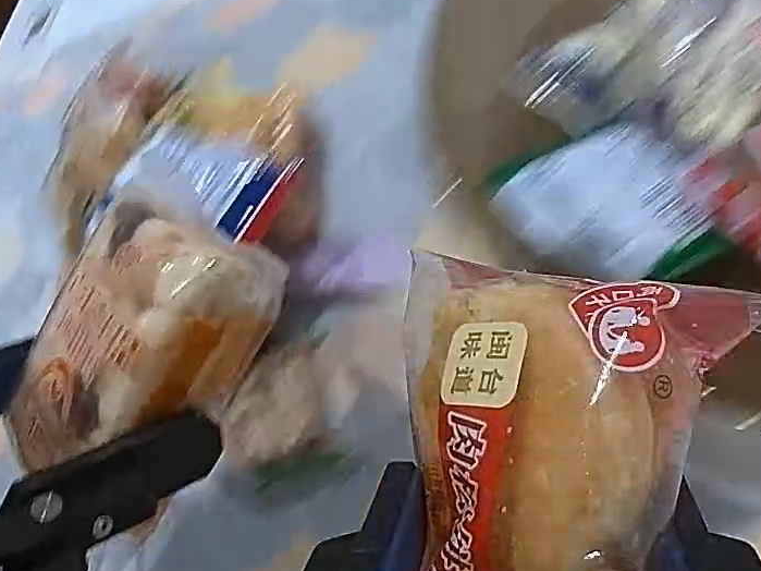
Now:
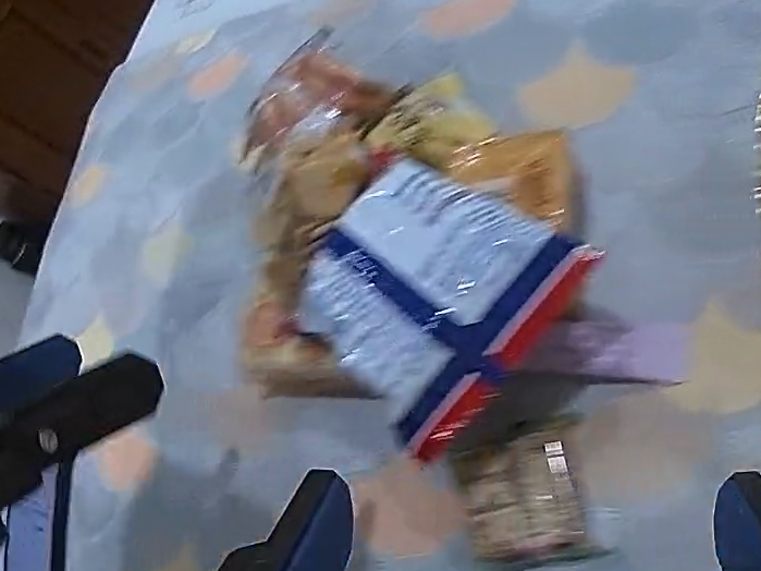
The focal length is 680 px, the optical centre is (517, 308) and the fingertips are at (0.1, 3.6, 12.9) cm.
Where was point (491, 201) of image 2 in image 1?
[221, 146]
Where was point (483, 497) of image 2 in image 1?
[237, 414]
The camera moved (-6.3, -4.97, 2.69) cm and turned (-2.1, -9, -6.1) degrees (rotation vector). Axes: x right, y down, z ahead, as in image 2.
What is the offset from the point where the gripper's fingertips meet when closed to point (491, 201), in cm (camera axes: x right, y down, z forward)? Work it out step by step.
Match in image 1: (221, 146)
Lens distortion: too large to triangulate
Depth: about 24.7 cm
Right of the camera = (x - centre x) * depth / focal length = (491 - 517) * 24.7 / 680 = -0.9 cm
Down from the camera = (y - centre y) * depth / focal length = (201 - 308) * 24.7 / 680 = -3.9 cm
From the fingertips = (right, down, depth) - fingertips = (-0.9, -3.9, 24.7) - (0.1, 3.6, 12.9) = (-1.0, -7.5, 11.8) cm
Would the fingertips close on that exact spot? no
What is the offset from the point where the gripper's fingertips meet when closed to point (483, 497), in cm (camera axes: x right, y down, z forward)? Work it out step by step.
Match in image 1: (237, 414)
Lens distortion: significant, but it mostly cancels in the depth
With the camera's turn undone = (237, 414) rotated by (2.1, 9, 6.1) degrees = (348, 361)
Parallax in y = 361 - 497 = -136 px
Pixels from centre = 361 - 308 = 53 px
Depth = (focal length * move down - pixels from centre * move ahead) / parallax = (680 * (-4.97) - 53 * 2.69) / (-136) = (-3379.6 - 142.57) / (-136) = -3522.17 / (-136) = 25.9 cm
Right of the camera: about -1.3 cm
Down from the camera: about 7.4 cm
From the fingertips = (right, down, depth) - fingertips = (-1.3, 7.4, 25.9) - (0.1, 3.6, 12.9) = (-1.4, 3.8, 13.0) cm
Would the fingertips close on that exact spot? no
